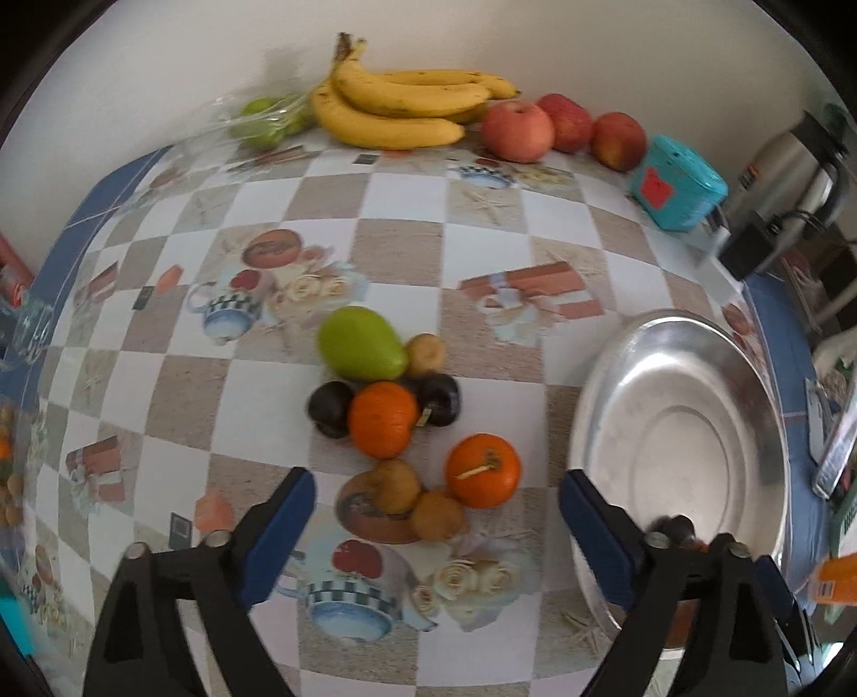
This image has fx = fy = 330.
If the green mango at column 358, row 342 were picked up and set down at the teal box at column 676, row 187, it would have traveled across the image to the right.
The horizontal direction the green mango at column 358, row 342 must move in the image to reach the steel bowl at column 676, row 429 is right.
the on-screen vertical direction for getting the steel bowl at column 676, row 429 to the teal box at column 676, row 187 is up
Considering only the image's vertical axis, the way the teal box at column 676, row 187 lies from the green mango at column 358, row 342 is up.
